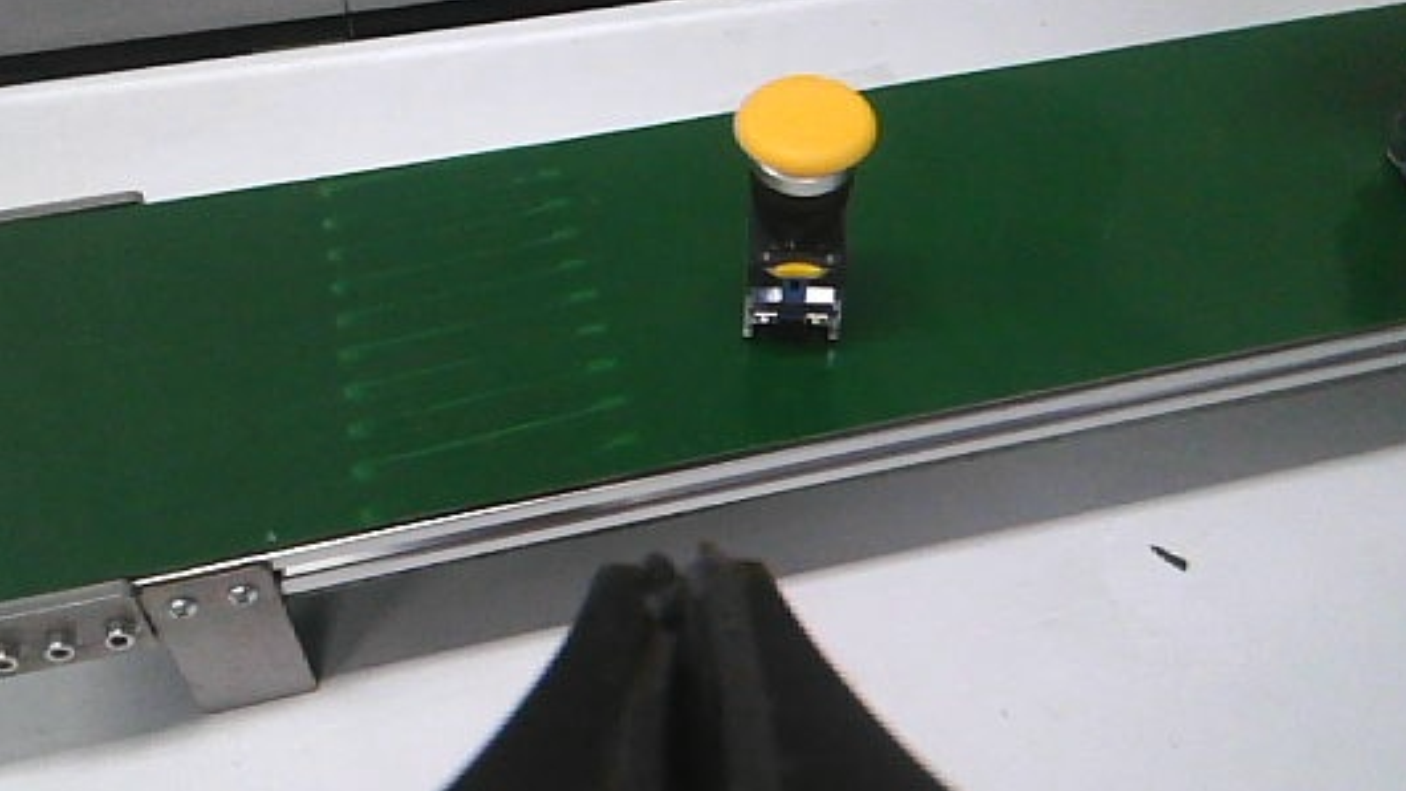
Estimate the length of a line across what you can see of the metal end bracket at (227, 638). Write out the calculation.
Physical size ≈ 3.4 cm
Endpoints: (174, 659), (288, 615)
Size in the image = √((288 − 174)² + (659 − 615)²) = 122 px
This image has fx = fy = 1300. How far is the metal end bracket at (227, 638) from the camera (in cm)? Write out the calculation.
Distance from the camera = focal length × physical size / size in the image = 1300 × 3.4 / 122 = 36.2 cm
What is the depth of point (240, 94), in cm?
58.0
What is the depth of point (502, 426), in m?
0.37
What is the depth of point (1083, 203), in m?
0.43
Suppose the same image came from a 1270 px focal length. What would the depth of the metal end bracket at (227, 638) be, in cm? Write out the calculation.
Distance from the camera = focal length × physical size / size in the image = 1270 × 3.4 / 122 = 35.4 cm
